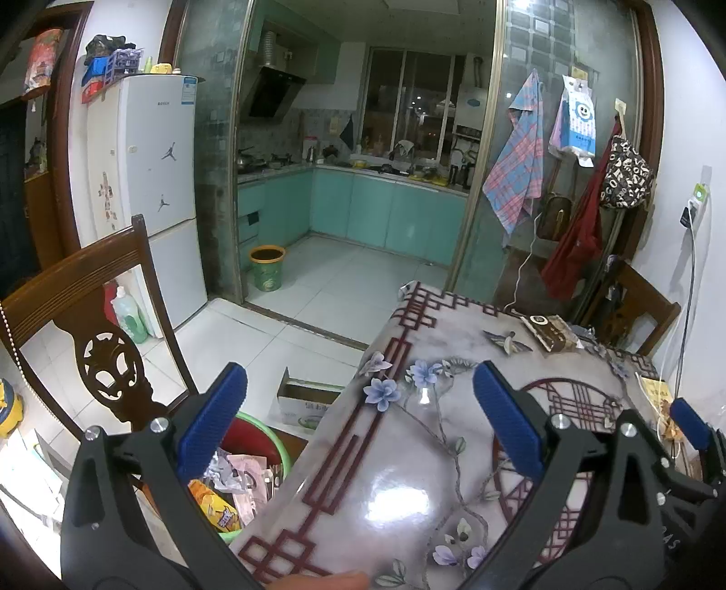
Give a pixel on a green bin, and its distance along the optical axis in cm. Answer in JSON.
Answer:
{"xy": [267, 268], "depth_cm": 184.3}

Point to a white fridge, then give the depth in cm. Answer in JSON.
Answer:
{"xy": [154, 191], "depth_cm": 105.0}

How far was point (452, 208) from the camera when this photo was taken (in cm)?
235.1

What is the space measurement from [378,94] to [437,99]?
660mm

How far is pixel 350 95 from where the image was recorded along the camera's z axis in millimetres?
2630

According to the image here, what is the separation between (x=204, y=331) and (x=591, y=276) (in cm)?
208.6

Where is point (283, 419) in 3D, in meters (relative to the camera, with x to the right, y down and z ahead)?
(-0.330, 0.571, 1.052)

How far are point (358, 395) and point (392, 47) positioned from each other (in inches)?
133.62

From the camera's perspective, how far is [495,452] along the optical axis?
0.327m

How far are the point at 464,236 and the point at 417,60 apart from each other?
2.555 m

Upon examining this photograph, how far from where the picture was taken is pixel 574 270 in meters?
0.893

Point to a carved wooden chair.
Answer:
(105, 358)

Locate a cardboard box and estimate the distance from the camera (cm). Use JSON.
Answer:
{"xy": [304, 403], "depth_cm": 98.7}

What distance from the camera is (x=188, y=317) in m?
1.545

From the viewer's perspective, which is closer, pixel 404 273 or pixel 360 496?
pixel 360 496

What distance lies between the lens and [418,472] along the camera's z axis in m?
0.302

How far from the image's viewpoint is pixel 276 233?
2.342 metres

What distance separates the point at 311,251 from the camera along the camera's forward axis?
260.0 cm

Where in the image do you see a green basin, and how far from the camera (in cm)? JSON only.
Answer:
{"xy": [268, 435], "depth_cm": 39.3}

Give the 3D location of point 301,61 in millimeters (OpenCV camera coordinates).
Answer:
(-635, -2355, 2192)

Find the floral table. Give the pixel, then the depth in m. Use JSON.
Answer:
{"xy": [408, 476], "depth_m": 0.297}

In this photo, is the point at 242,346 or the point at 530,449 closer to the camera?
the point at 530,449

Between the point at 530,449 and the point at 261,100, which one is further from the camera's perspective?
the point at 261,100
